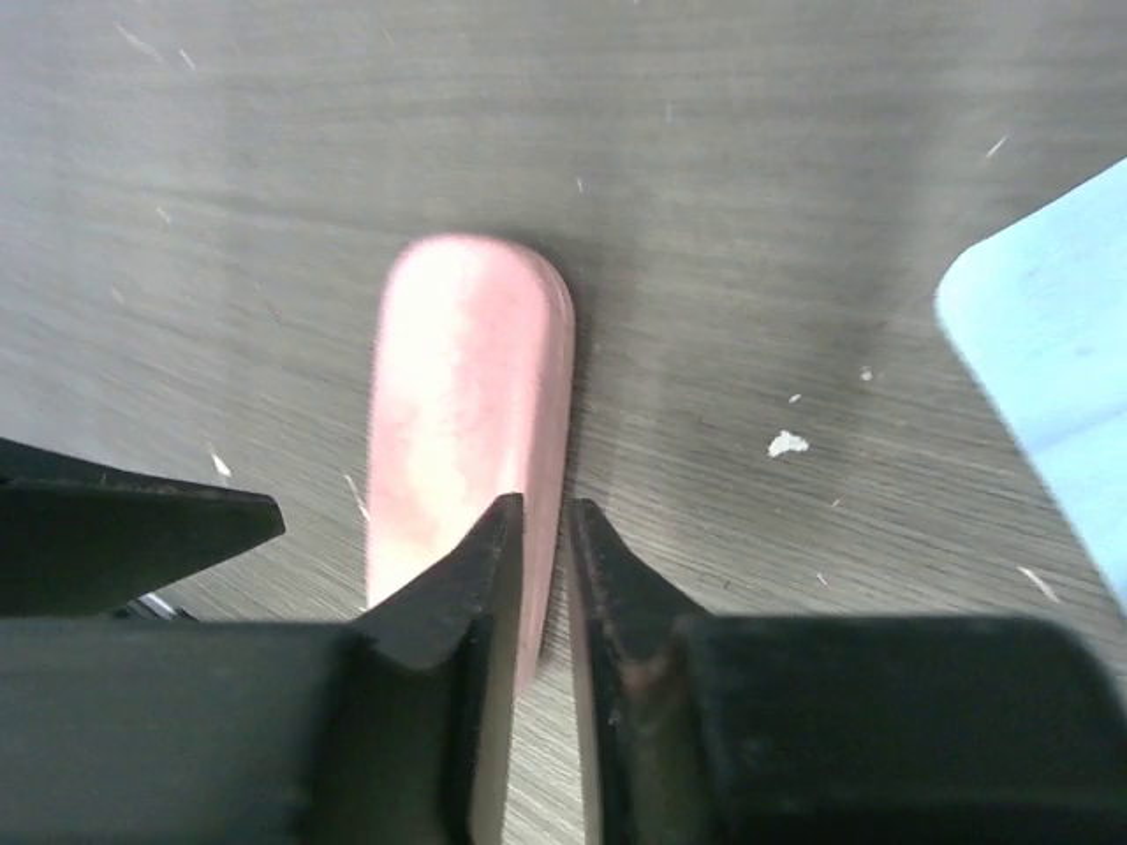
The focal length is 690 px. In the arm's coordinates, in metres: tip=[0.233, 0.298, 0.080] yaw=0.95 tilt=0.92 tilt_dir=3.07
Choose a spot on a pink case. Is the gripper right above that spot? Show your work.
Pink case: at (476, 338)
Where the gripper would land: (676, 466)
Gap right in the image ≈ -0.051 m
Gap up in the image ≈ 0.037 m
Image right, in the arm's axes = (cos(yaw), sin(yaw)) = (cos(0.95), sin(0.95)) = (0.582, 0.813)
Image up, in the arm's axes = (-sin(yaw), cos(yaw)) = (-0.813, 0.582)
Move = gap right × image right + gap up × image up = -0.051 × (0.582, 0.813) + 0.037 × (-0.813, 0.582) = (-0.060, -0.020) m
Goal = tip + move = (0.233, 0.298) + (-0.060, -0.020) = (0.173, 0.278) m
Distance to move = √((-0.060)² + (-0.020)²) = 0.063 m
Lined up (within 0.02 m)? 0.063 ≥ 0.02, so no
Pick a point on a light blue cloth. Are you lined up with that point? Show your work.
Light blue cloth: at (1031, 303)
Where the gripper would land: (676, 466)
Gap right in the image ≈ 0.085 m
Gap up in the image ≈ 0.045 m
Image right, in the arm's axes = (cos(yaw), sin(yaw)) = (cos(0.95), sin(0.95)) = (0.582, 0.813)
Image up, in the arm's axes = (-sin(yaw), cos(yaw)) = (-0.813, 0.582)
Move = gap right × image right + gap up × image up = 0.085 × (0.582, 0.813) + 0.045 × (-0.813, 0.582) = (0.013, 0.095) m
Goal = tip + move = (0.233, 0.298) + (0.013, 0.095) = (0.246, 0.393) m
Distance to move = √(0.013² + 0.095²) = 0.096 m
Lined up (within 0.02 m)? 0.096 ≥ 0.02, so no
